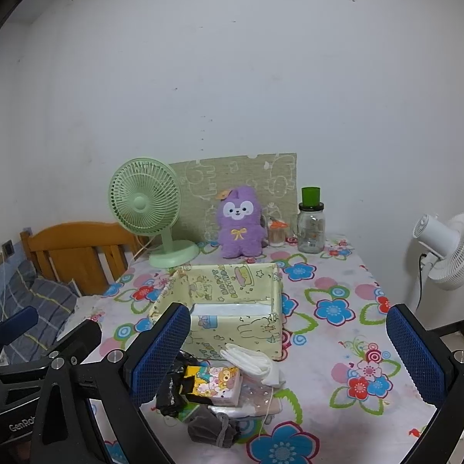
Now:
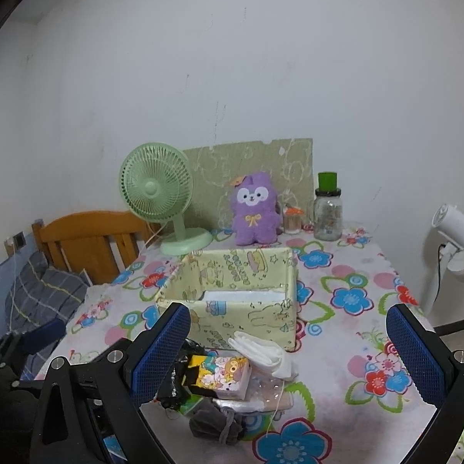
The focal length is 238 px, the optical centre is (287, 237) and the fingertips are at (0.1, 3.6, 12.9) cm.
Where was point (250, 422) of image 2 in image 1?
[243, 426]
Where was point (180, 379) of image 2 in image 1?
[177, 389]
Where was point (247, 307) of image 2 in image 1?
[236, 321]
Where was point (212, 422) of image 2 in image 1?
[209, 427]
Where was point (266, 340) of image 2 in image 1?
[255, 351]
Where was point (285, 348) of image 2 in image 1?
[272, 357]
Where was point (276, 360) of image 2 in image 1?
[265, 369]
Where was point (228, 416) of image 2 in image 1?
[223, 421]
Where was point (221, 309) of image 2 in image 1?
[212, 323]
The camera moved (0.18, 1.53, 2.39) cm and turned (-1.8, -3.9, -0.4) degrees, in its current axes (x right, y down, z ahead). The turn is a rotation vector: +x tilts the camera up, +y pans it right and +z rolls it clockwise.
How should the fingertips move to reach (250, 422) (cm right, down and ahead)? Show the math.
Same point in image 1: (243, 426)
Lens distortion: too large to triangulate
Depth ≈ 21.5 cm
Right of the camera ≈ -4.4 cm
Down from the camera ≈ 21.7 cm
From the fingertips = (right, down, depth) − fingertips = (-4.4, 21.7, 21.5) − (0.1, 3.6, 12.9) = (-4.5, 18.1, 8.6) cm
Between the fingers? no
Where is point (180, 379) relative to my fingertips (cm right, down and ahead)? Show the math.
Same point in image 1: (177, 389)
Lens distortion: too large to triangulate
Depth ≈ 21.5 cm
Right of the camera ≈ -12.3 cm
Down from the camera ≈ 16.2 cm
From the fingertips = (right, down, depth) − fingertips = (-12.3, 16.2, 21.5) − (0.1, 3.6, 12.9) = (-12.4, 12.6, 8.6) cm
Between the fingers? no
